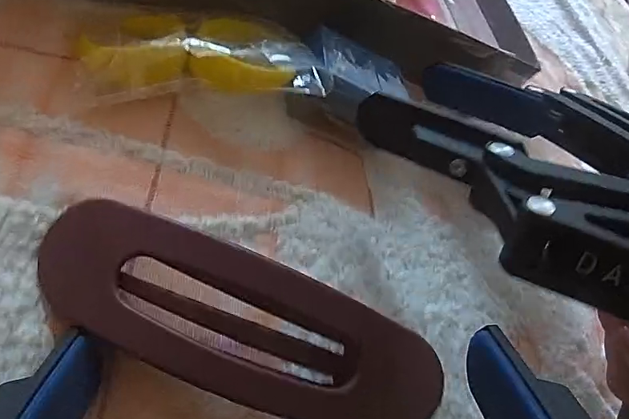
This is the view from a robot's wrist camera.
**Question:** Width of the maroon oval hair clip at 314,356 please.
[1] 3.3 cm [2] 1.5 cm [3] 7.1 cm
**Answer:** 1

